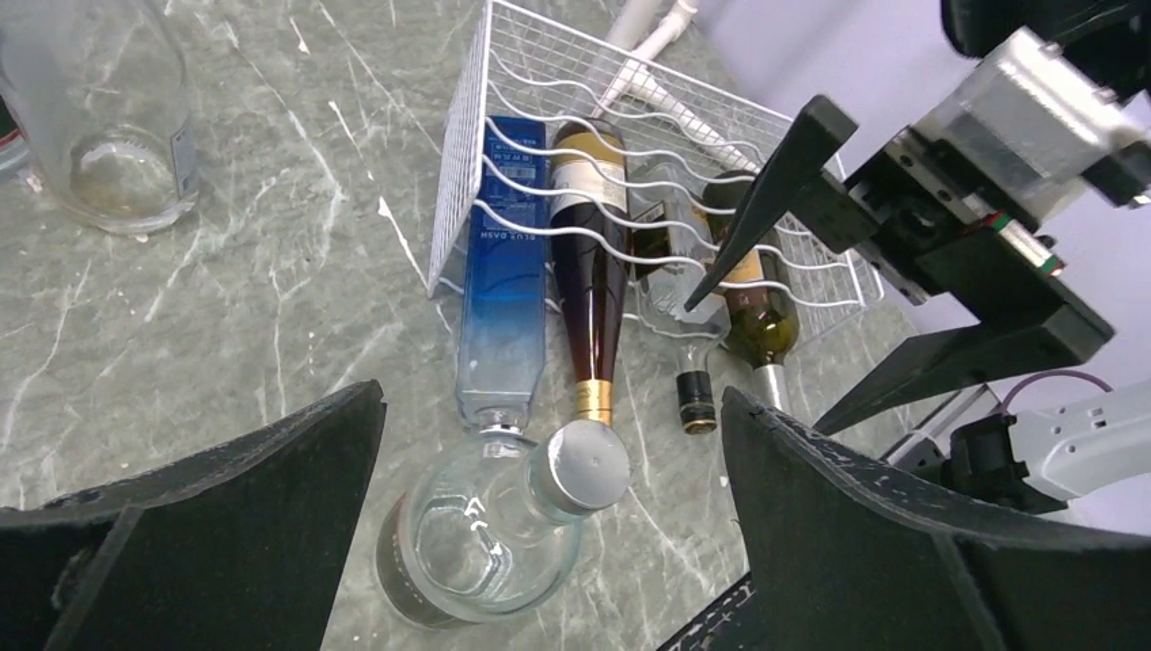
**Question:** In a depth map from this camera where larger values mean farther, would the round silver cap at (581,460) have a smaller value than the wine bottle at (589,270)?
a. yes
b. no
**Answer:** a

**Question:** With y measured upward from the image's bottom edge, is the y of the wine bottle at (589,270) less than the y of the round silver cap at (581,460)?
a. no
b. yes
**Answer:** a

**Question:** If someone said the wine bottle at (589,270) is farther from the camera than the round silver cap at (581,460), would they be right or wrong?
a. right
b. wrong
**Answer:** a

